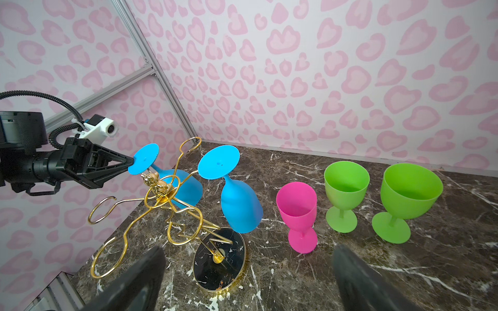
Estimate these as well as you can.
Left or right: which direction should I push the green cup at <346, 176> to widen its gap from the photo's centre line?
right
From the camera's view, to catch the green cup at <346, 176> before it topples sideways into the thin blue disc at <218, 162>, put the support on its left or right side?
left
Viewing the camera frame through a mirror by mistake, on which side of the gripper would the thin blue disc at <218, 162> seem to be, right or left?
right
